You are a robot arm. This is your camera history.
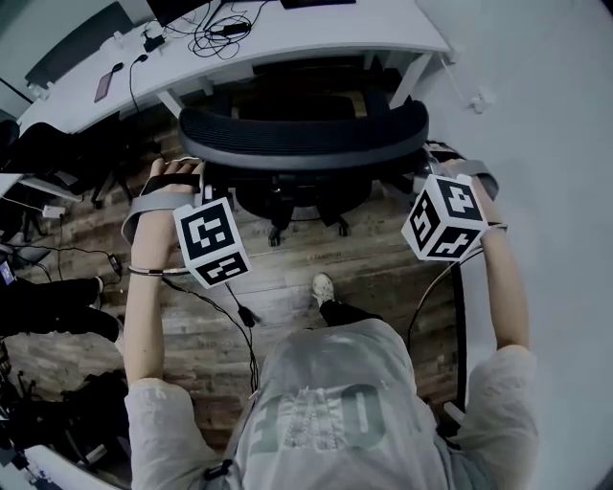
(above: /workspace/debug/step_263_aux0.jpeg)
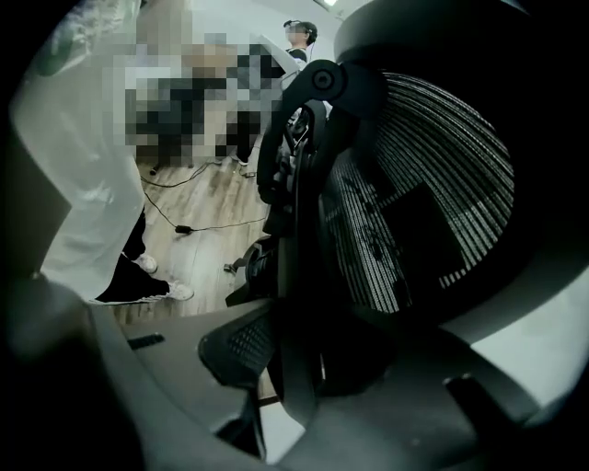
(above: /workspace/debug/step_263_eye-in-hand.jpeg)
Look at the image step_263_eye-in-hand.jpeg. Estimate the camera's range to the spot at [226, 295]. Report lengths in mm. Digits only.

856

